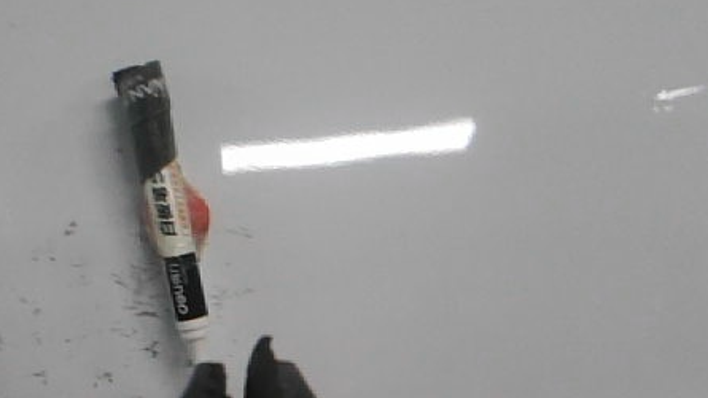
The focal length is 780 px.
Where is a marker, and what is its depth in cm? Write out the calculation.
Pixel: (140, 85)
Opposite edges: (132, 67), (208, 322)
Size in pixels = √((208 − 132)² + (322 − 67)²) = 266 px
Physical size ≈ 11.1 cm
Distance = focal length × physical size / size in pixels = 780 × 11.1 / 266 = 32.5 cm
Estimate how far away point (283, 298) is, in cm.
36.0
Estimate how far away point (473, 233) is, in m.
0.37
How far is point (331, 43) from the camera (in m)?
0.36
